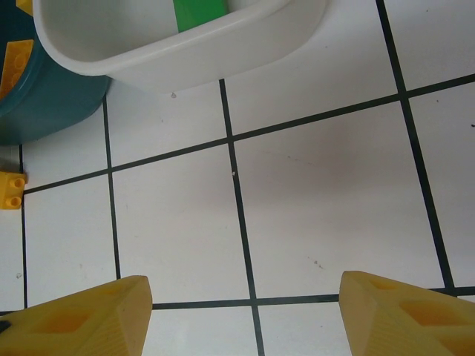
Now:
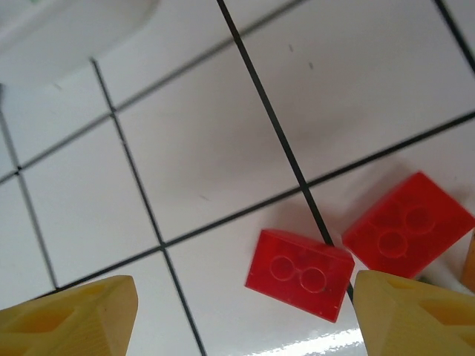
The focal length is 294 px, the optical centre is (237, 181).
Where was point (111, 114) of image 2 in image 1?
[227, 140]
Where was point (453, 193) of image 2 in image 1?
out of view
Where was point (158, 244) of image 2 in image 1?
[249, 294]
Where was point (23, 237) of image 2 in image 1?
[100, 239]
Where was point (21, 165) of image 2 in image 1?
[116, 165]
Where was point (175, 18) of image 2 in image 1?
[326, 55]
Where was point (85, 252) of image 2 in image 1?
[163, 276]
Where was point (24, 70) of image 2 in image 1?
[157, 79]
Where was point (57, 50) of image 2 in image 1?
[199, 67]
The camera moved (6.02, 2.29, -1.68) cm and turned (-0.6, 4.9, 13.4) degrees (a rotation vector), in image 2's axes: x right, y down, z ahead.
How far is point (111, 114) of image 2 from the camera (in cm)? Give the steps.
Same point in image 1: (227, 140)
Lens distortion: small
With the camera's turn undone = (227, 140) rotated by (0.6, -4.9, -13.4) degrees = (192, 143)
Shift in x = 192 - 111 = 81 px
Pixels from centre = 192 - 237 = -45 px
Depth = (focal length * move right - pixels from centre * move ahead) / shift = (294 * 6.02 - (-45) * (-1.68)) / 81 = (1769.88 - 75.6) / 81 = 1694.28 / 81 = 20.9 cm
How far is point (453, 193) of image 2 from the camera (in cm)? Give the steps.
Same point in image 1: out of view, so can't triangulate
Depth by eye ≈ 14.6 cm
